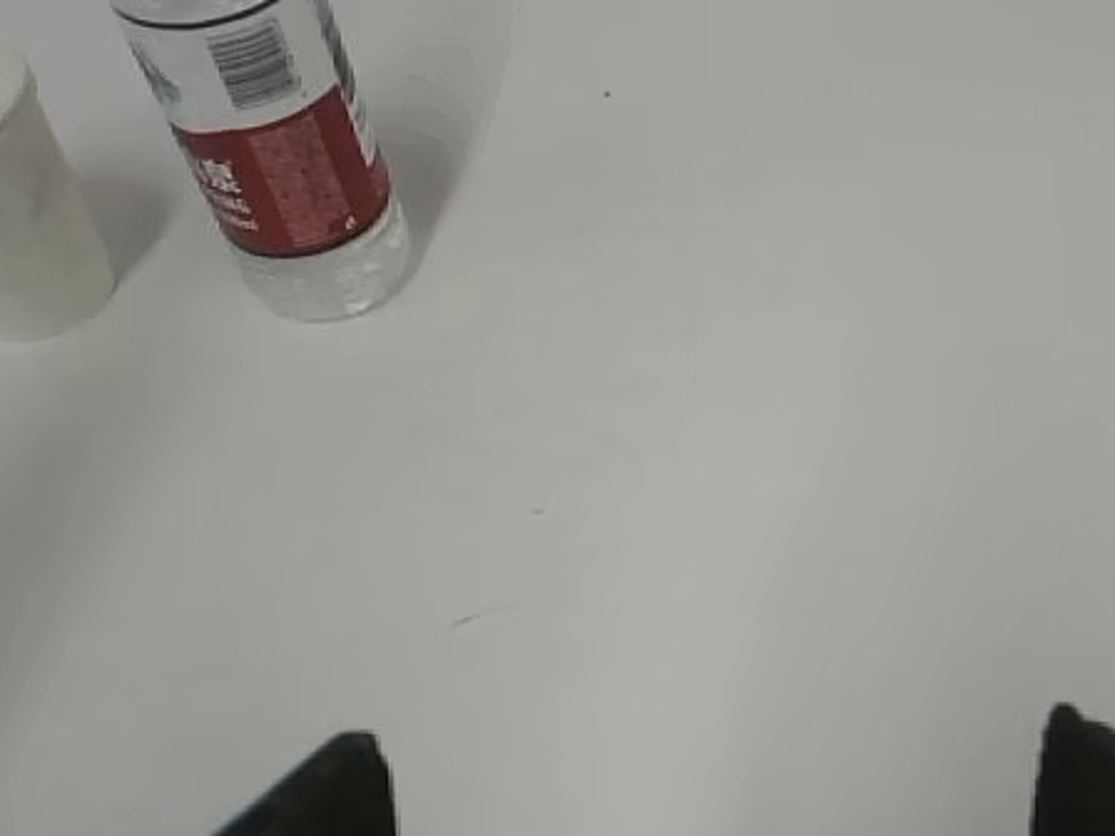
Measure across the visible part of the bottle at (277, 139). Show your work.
True span ≈ 6.1 cm
Endpoints: (192, 177), (363, 101)
Span in pixels = √((363 - 192)² + (177 - 101)²) = 187 px
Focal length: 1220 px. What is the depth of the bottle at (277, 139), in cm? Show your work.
Distance = focal length × true span / span in pixels = 1220 × 6.1 / 187 = 39.8 cm
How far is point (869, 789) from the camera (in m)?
0.346
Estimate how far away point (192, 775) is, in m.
0.359
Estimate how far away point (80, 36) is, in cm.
57.8
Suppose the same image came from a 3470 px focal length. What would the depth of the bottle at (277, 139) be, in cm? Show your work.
Distance = focal length × true span / span in pixels = 3470 × 6.1 / 187 = 113.2 cm
